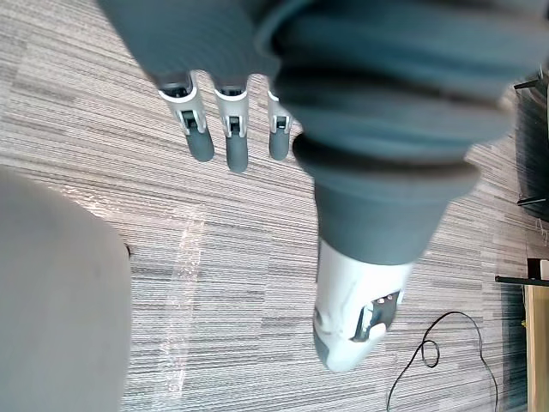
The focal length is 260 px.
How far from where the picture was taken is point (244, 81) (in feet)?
0.349

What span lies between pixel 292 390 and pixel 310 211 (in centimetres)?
47.0

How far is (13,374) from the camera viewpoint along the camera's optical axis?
0.099 meters

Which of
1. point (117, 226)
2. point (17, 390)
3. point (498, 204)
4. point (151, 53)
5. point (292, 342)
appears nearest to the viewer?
point (151, 53)

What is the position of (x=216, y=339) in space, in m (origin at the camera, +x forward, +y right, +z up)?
(0.593, -0.148, -0.290)

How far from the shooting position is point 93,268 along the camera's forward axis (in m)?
0.171

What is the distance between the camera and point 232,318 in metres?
0.613

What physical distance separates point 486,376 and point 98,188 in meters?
1.462

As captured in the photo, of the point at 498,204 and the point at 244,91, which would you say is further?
the point at 498,204

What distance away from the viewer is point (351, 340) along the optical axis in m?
0.081

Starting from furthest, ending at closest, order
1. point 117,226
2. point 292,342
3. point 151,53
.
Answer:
1. point 292,342
2. point 117,226
3. point 151,53

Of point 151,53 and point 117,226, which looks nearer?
point 151,53

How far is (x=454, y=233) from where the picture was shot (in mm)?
1024

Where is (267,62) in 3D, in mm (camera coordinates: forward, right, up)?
(66, -4, 38)

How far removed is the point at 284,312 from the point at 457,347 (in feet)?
2.481

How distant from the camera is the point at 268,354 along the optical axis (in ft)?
2.121

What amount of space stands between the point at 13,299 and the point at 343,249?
0.138 m

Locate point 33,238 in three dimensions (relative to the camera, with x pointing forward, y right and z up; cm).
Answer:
(13.1, -12.5, -1.3)

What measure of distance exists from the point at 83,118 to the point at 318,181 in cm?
61.2

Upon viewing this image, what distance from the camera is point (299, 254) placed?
705 mm

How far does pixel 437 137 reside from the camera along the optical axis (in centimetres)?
5.0

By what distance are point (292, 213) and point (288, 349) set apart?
355 millimetres

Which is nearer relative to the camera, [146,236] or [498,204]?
[146,236]
